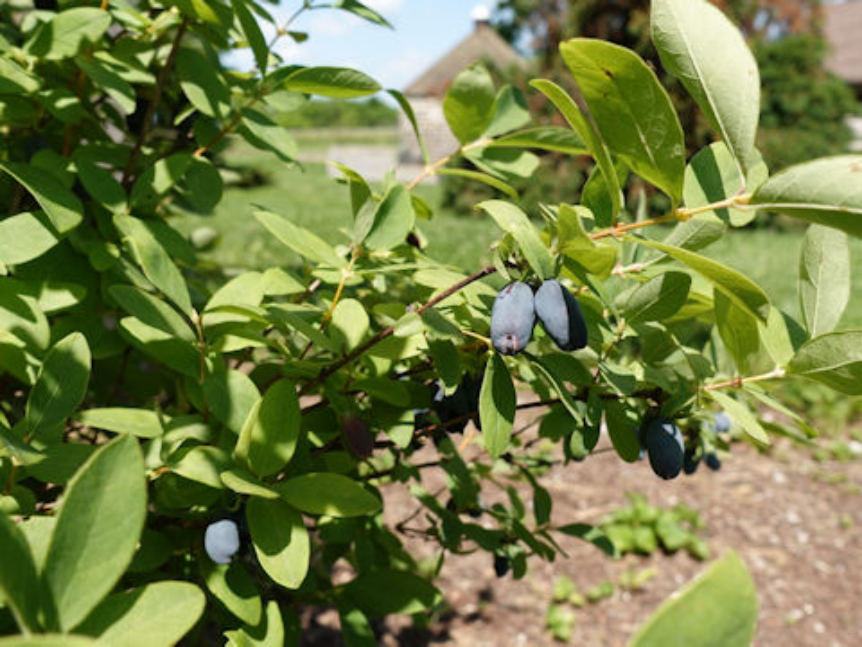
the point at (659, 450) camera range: 0.33 meters
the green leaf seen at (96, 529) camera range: 0.26 meters
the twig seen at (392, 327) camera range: 0.32 meters
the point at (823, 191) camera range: 0.27 meters
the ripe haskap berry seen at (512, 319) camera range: 0.29 meters
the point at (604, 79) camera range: 0.28 meters
